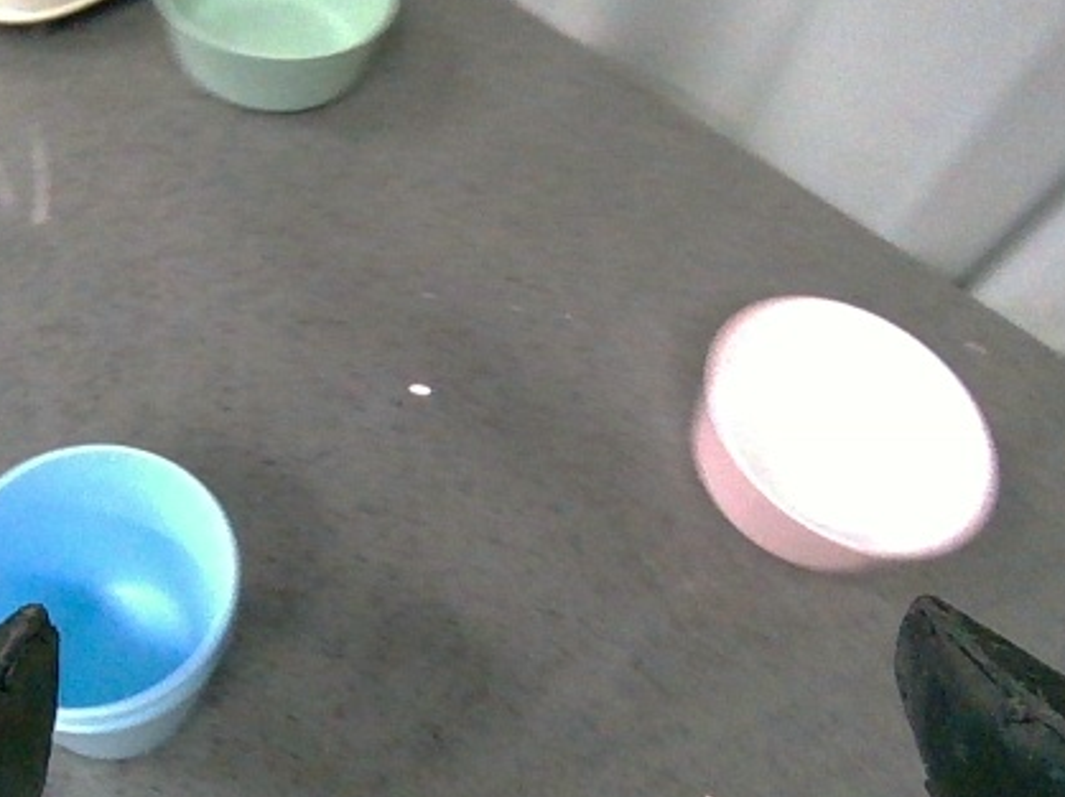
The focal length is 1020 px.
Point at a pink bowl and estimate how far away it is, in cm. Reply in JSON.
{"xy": [844, 451], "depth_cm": 45.5}
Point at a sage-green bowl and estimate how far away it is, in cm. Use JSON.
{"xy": [278, 1], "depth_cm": 55.9}
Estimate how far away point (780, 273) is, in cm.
52.3
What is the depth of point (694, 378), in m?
0.474
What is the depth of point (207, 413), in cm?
41.7
